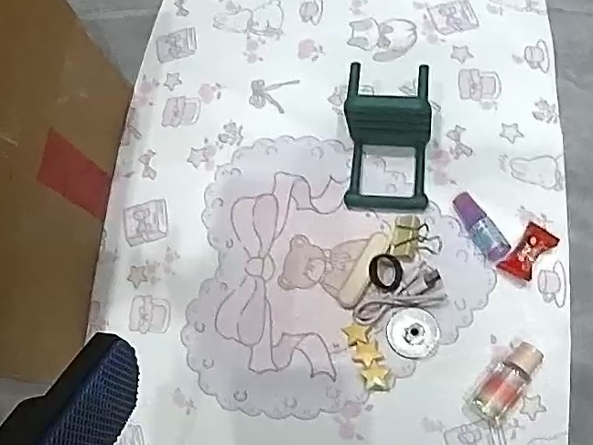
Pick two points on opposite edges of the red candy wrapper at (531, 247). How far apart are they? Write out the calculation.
Physical size ≈ 4.4 cm
Endpoints: (510, 275), (546, 229)
Size in the image = √((546 - 510)² + (275 - 229)²) = 58 px
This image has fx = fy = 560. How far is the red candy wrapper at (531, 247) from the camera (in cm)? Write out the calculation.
Depth = focal length · physical size / size in the image = 560 · 4.4 / 58 = 42.5 cm
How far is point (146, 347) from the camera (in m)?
0.414
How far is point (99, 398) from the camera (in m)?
0.091
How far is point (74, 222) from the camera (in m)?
0.411
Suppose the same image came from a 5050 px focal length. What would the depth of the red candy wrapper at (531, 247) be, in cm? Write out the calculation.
Depth = focal length · physical size / size in the image = 5050 · 4.4 / 58 = 383.1 cm
